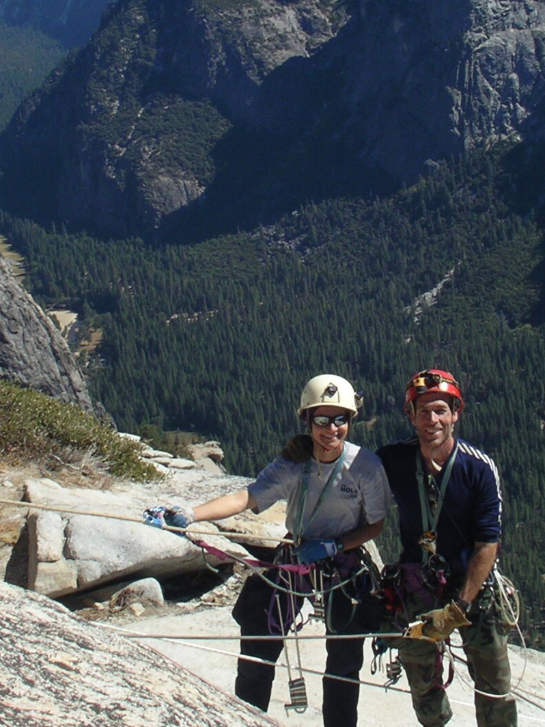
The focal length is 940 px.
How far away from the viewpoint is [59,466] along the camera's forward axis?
15.0 m

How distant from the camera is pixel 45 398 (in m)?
16.9

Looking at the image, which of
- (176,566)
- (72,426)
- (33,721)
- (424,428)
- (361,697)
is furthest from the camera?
(72,426)

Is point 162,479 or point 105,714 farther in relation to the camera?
point 162,479

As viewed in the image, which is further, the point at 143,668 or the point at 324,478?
the point at 324,478

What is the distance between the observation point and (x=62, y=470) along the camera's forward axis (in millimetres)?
14956

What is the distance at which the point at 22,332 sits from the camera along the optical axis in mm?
46750

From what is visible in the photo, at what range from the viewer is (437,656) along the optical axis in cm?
788

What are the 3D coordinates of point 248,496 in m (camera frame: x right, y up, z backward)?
(-0.18, -1.04, -7.62)

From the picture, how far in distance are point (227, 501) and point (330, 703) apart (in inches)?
70.5

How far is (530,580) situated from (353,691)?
5587cm

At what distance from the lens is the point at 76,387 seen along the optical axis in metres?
49.6

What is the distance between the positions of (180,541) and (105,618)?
1.21m

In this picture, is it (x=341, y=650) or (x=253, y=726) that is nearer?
(x=253, y=726)

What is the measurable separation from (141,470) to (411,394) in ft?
32.1

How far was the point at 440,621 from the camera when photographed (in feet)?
24.2

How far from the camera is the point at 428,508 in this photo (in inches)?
296

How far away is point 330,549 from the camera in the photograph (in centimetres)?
760

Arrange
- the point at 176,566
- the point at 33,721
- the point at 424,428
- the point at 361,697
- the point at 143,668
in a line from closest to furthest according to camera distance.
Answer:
1. the point at 33,721
2. the point at 143,668
3. the point at 424,428
4. the point at 361,697
5. the point at 176,566

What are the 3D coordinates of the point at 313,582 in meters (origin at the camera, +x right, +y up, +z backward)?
(0.33, -1.73, -7.72)

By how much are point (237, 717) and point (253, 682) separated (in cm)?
186

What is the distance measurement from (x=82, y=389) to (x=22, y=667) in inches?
1795

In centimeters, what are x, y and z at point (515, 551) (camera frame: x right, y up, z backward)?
(1607, -1230, -6354)
